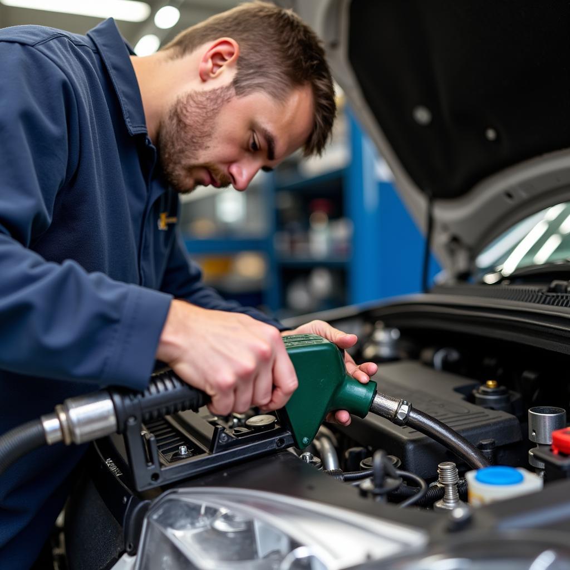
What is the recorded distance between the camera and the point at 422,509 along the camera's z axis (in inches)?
29.0

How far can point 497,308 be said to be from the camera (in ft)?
3.34

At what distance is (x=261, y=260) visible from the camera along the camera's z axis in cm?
452

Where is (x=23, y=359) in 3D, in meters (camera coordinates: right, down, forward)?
(-0.29, 0.08, 0.60)

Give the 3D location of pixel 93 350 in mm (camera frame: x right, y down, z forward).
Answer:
(-208, 72, 592)

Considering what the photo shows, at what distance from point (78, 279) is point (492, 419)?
660mm

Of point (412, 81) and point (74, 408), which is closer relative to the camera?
point (74, 408)

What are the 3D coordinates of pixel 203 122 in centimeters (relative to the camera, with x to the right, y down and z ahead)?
(-17, -33, 111)

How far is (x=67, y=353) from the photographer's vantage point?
1.92 feet

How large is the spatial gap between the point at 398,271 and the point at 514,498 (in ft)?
8.55

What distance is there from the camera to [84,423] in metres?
0.59

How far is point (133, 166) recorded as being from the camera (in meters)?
1.03

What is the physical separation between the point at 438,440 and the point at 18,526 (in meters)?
0.67

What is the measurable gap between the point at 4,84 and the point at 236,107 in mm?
474

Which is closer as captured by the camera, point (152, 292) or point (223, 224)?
point (152, 292)

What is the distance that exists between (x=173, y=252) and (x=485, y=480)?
103 cm

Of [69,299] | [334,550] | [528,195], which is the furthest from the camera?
[528,195]

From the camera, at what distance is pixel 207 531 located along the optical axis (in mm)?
604

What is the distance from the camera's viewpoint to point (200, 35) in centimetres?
118

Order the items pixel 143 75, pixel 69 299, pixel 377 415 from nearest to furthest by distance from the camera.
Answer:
pixel 69 299 < pixel 377 415 < pixel 143 75

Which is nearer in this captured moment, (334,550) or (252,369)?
(334,550)

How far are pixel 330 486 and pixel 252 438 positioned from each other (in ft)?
0.55

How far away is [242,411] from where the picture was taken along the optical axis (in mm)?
660
